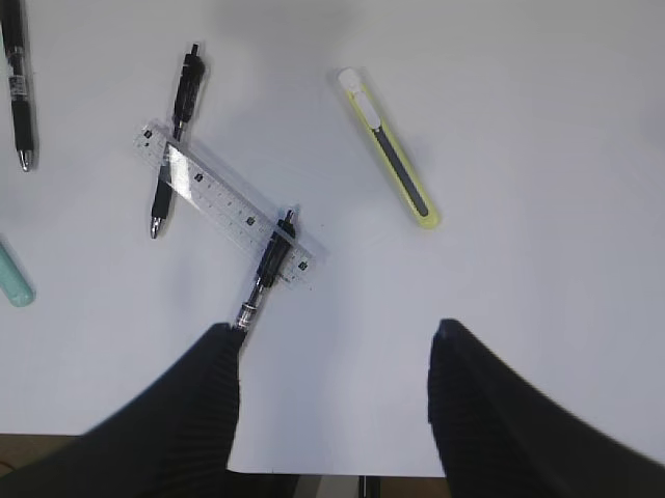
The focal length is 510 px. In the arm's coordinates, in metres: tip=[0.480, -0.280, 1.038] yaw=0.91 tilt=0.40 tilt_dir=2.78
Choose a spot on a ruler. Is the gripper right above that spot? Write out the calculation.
Ruler: at (194, 181)
Spot straight below the gripper: (365, 248)
Gap right in the image ≈ -0.123 m
Gap up in the image ≈ 0.049 m
Image right, in the arm's axes = (cos(yaw), sin(yaw)) = (cos(0.91), sin(0.91)) = (0.614, 0.790)
Image up, in the arm's axes = (-sin(yaw), cos(yaw)) = (-0.790, 0.614)
Move = gap right * image right + gap up * image up = -0.123 * (0.614, 0.790) + 0.049 * (-0.790, 0.614) = (-0.114, -0.067) m
Target = tip + move = (0.480, -0.280) + (-0.114, -0.067) = (0.366, -0.347) m
Length of the move = sqrt((-0.114)^2 + (-0.067)^2) = 0.132 m
Lined up (within 0.02 m)? 0.132 >= 0.02, so no
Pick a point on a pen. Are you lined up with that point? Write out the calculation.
Pen: at (192, 66)
Spot straight below the gripper: (365, 248)
Gap right in the image ≈ -0.126 m
Gap up in the image ≈ 0.133 m
Image right, in the arm's axes = (cos(yaw), sin(yaw)) = (cos(0.91), sin(0.91)) = (0.614, 0.790)
Image up, in the arm's axes = (-sin(yaw), cos(yaw)) = (-0.790, 0.614)
Move = gap right * image right + gap up * image up = -0.126 * (0.614, 0.790) + 0.133 * (-0.790, 0.614) = (-0.182, -0.018) m
Target = tip + move = (0.480, -0.280) + (-0.182, -0.018) = (0.298, -0.298) m
Length of the move = sqrt((-0.182)^2 + (-0.018)^2) = 0.183 m
Lined up (within 0.02 m)? 0.183 >= 0.02, so no
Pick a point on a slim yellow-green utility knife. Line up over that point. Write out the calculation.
Slim yellow-green utility knife: at (398, 165)
Spot straight below the gripper: (365, 248)
Gap right in the image ≈ 0.024 m
Gap up in the image ≈ 0.059 m
Image right, in the arm's axes = (cos(yaw), sin(yaw)) = (cos(0.91), sin(0.91)) = (0.614, 0.790)
Image up, in the arm's axes = (-sin(yaw), cos(yaw)) = (-0.790, 0.614)
Move = gap right * image right + gap up * image up = 0.024 * (0.614, 0.790) + 0.059 * (-0.790, 0.614) = (-0.032, 0.055) m
Target = tip + move = (0.480, -0.280) + (-0.032, 0.055) = (0.448, -0.225) m
Length of the move = sqrt((-0.032)^2 + 0.055^2) = 0.064 m
Lined up before moving (within 0.02 m)? 0.064 >= 0.02, so no
